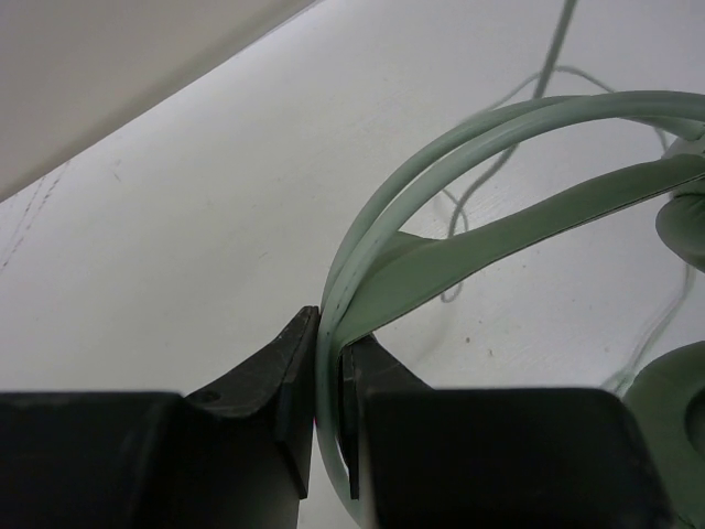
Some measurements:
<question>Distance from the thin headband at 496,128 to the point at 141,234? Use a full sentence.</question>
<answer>Between the point at 141,234 and the thin headband at 496,128, the distance is 0.515 meters.</answer>
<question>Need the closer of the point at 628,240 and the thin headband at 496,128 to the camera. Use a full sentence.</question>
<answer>Of the point at 628,240 and the thin headband at 496,128, the one in front from the camera's view is the thin headband at 496,128.</answer>
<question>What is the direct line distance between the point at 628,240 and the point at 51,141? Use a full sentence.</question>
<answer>Going straight from the point at 628,240 to the point at 51,141 covers 0.714 meters.</answer>
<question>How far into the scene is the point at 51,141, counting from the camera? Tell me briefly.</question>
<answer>The depth of the point at 51,141 is 0.546 meters.</answer>
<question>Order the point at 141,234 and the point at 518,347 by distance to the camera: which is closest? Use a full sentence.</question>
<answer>When the point at 141,234 and the point at 518,347 are compared by distance to the camera, the closer is the point at 518,347.</answer>
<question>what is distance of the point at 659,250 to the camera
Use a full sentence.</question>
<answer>The camera's distance to the point at 659,250 comes out to 0.477 meters.</answer>
